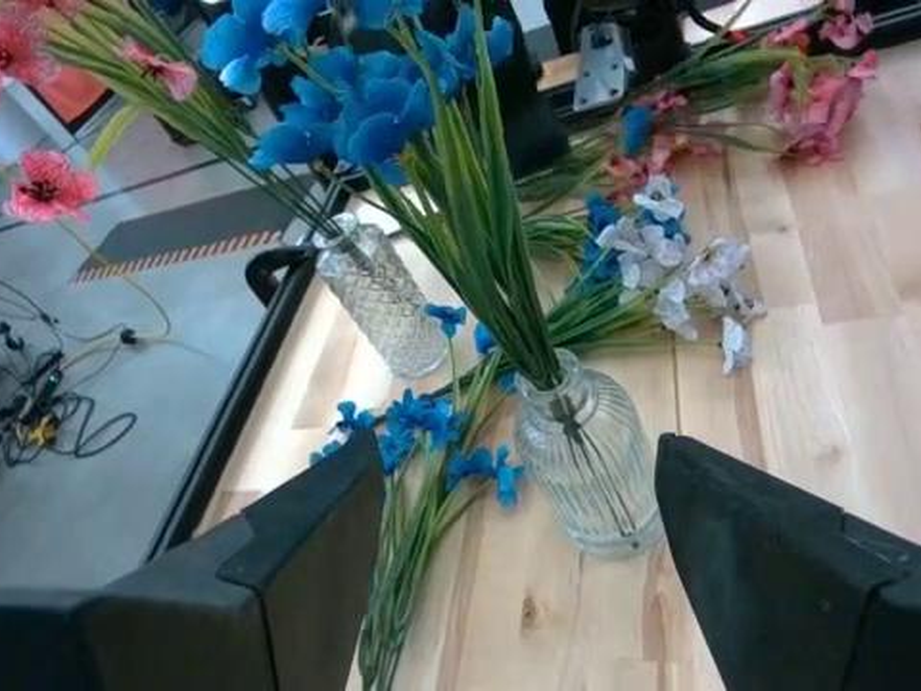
[INFO] tool tip to the vase near x=582, y=442 along axis: 16 cm
[INFO] L/R of the vase near x=582, y=442 w.r.t. gripper: right
